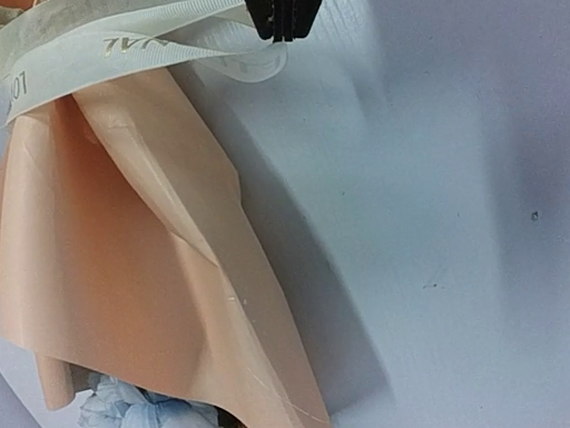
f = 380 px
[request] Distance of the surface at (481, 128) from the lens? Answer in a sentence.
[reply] The camera is 14.9 centimetres from the surface at (481, 128).
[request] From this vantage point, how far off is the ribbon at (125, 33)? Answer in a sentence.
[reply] It's about 11.8 centimetres away.
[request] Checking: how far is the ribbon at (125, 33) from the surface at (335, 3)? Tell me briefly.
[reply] Straight line: 9.0 centimetres.
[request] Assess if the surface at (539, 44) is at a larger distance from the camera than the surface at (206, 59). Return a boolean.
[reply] False
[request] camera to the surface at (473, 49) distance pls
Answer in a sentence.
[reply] It's roughly 13.8 centimetres from the lens.
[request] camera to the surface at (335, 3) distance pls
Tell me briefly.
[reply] Somewhere near 14.9 centimetres.
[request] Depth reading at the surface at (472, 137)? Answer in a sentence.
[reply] That's 15.2 centimetres.
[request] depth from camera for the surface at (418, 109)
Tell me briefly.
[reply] About 15.6 centimetres.
